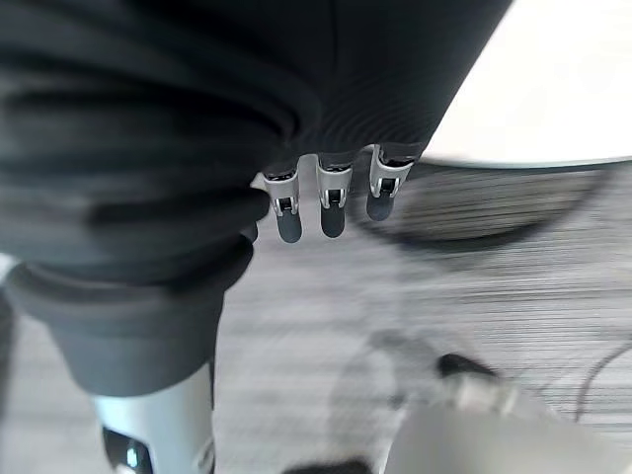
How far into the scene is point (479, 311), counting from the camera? around 541mm
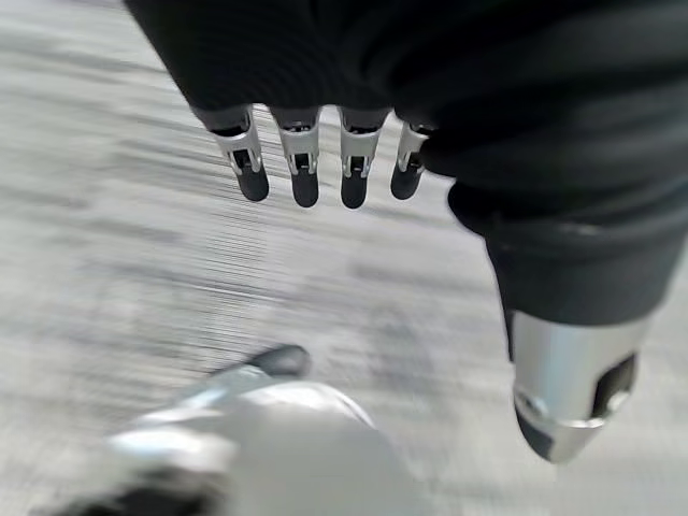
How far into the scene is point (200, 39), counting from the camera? around 63mm
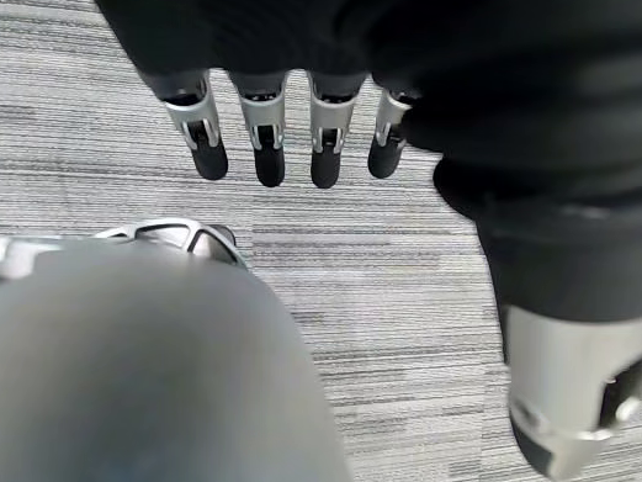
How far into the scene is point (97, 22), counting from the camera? around 499mm
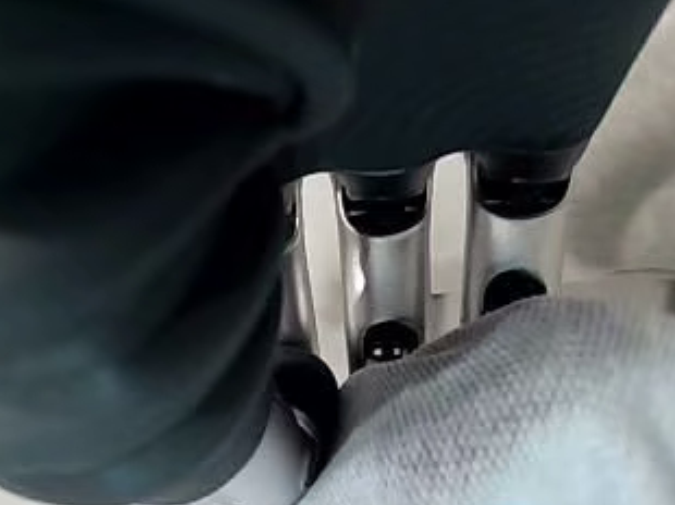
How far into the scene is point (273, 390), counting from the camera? around 81mm
